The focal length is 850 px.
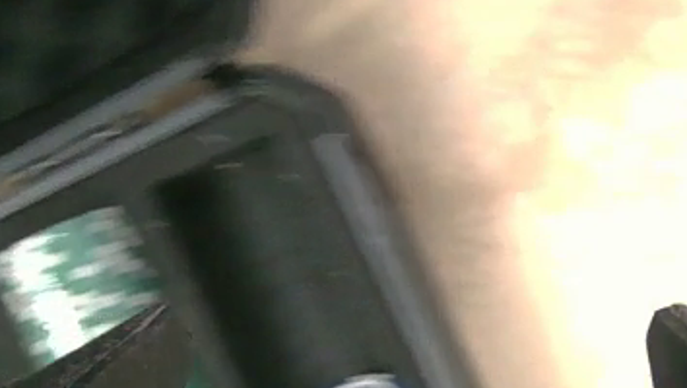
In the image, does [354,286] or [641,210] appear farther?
[641,210]

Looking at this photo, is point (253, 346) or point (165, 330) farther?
point (253, 346)

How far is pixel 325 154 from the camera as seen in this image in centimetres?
23.9

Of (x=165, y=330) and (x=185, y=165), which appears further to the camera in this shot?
(x=185, y=165)

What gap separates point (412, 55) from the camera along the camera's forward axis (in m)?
0.28

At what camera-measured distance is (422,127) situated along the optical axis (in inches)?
11.16

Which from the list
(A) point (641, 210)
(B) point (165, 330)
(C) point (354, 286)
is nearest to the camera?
(B) point (165, 330)

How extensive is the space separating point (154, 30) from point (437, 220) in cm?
10.7

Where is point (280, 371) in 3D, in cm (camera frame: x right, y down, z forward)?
(-1.9, 5.4, 25.8)

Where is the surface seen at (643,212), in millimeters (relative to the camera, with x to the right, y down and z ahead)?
(99, 6, 268)

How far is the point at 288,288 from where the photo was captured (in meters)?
0.26

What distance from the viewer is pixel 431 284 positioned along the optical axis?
0.28 m

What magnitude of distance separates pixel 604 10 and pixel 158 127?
0.475ft

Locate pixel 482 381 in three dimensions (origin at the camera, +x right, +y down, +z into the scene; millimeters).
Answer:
(48, 64, 281)

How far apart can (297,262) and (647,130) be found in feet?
0.40

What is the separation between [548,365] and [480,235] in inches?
1.94

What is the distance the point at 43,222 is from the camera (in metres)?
0.26

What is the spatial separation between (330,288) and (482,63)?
0.09 m

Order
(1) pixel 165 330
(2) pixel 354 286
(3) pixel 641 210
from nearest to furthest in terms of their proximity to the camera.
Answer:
1. (1) pixel 165 330
2. (2) pixel 354 286
3. (3) pixel 641 210

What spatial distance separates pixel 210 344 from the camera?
9.65 inches

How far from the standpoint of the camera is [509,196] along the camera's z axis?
27.7 centimetres

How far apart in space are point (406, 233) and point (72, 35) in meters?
0.12

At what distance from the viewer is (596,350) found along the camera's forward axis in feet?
0.89
